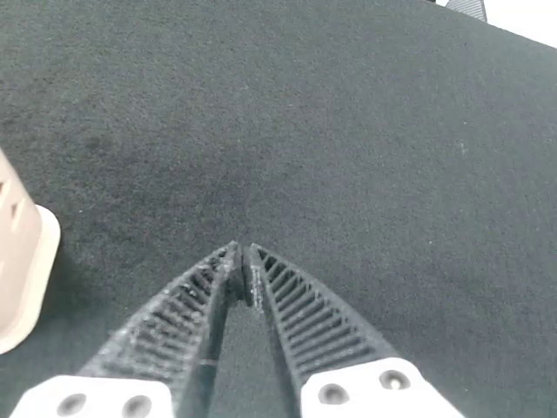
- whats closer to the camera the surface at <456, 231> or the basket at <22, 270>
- the basket at <22, 270>
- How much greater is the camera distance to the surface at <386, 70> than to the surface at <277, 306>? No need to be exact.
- 0.20 metres
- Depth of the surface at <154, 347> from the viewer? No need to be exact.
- 0.09 metres
